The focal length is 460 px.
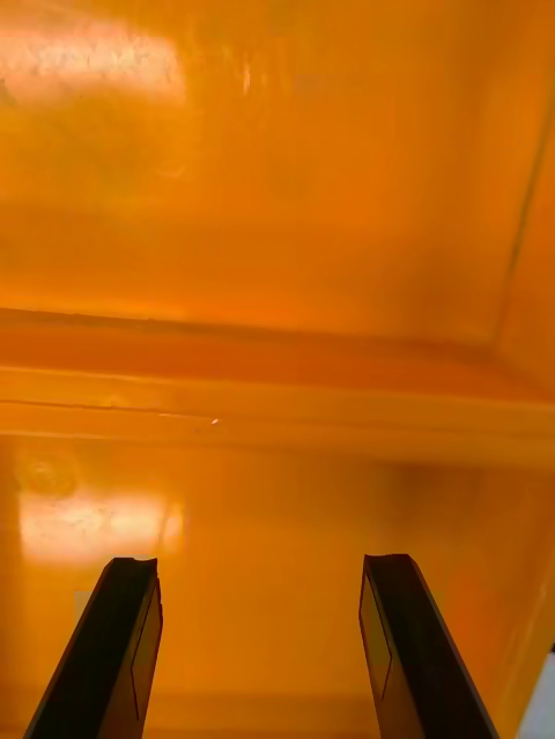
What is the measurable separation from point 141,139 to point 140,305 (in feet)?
0.255

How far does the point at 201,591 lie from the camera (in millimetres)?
289

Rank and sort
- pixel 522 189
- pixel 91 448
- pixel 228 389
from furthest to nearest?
pixel 91 448 > pixel 522 189 > pixel 228 389

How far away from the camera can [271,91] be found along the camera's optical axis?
202 millimetres

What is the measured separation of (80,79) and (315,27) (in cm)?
10.5

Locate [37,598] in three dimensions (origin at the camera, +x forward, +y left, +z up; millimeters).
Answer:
(289, 147, -155)

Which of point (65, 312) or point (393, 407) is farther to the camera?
point (65, 312)

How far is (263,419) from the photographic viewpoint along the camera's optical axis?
7.10 inches

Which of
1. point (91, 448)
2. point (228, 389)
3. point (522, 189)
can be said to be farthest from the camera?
point (91, 448)

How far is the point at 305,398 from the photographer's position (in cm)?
17.8

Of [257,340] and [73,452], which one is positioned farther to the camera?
[73,452]

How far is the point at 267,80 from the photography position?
0.200 meters

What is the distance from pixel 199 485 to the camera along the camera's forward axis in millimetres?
264

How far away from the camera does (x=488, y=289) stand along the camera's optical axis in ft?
0.761

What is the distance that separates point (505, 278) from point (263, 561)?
0.215 m

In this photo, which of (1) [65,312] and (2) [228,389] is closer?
(2) [228,389]

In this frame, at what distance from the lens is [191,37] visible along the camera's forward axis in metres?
0.195

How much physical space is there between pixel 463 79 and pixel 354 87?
4.9 centimetres

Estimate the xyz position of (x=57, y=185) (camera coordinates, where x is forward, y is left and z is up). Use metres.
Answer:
(0.212, 0.098, 0.081)

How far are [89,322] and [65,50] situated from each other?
12.1 cm

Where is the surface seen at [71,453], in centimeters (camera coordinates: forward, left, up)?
(25.6, 11.1, -5.4)

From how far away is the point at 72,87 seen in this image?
19.9cm

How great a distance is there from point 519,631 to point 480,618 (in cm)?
3.6
